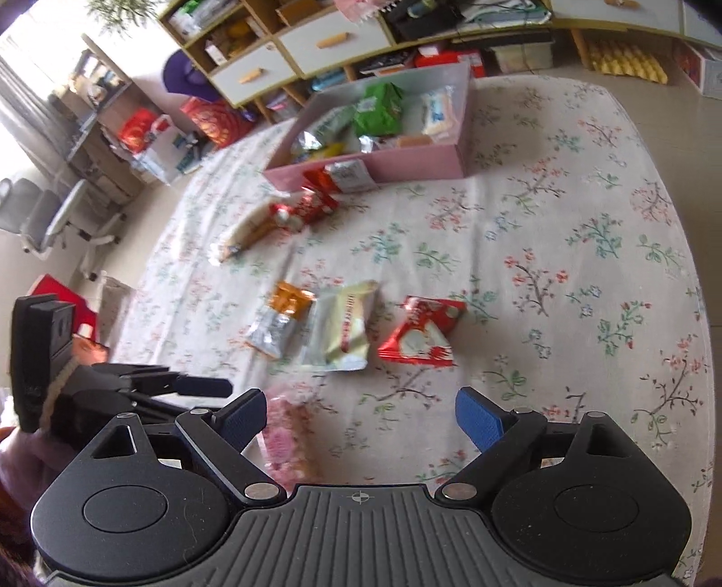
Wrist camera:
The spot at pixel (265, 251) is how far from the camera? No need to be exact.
roughly 38 cm
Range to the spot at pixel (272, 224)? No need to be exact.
roughly 39 cm
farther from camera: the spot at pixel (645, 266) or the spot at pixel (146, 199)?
the spot at pixel (146, 199)
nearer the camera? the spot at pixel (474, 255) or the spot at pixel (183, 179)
the spot at pixel (474, 255)
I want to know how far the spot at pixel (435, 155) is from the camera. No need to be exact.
roughly 29 cm
